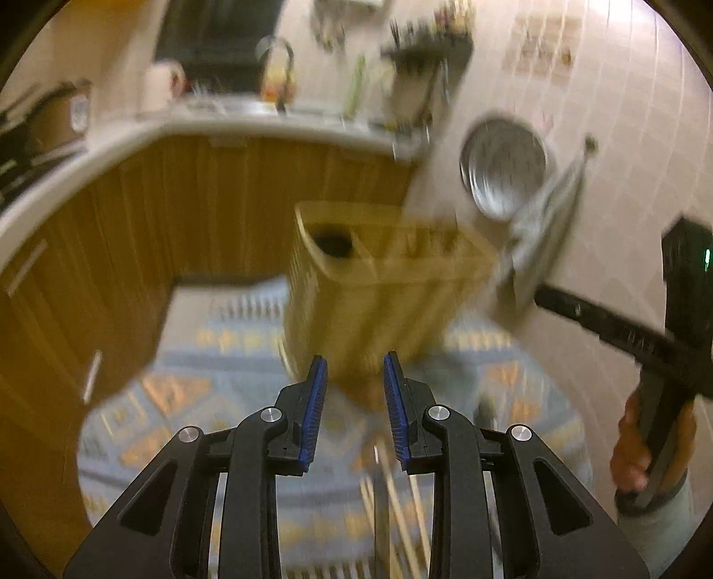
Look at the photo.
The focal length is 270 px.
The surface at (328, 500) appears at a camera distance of 17.7 centimeters.
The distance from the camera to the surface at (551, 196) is 43.3 centimeters.
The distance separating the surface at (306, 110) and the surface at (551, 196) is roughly 126.8 centimeters.
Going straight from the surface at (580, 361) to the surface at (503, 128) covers 59.7 centimeters.
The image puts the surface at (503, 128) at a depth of 54.6 centimeters.
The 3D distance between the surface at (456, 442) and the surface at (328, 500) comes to 17.7 centimeters.
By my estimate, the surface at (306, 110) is 119.2 centimeters from the camera.
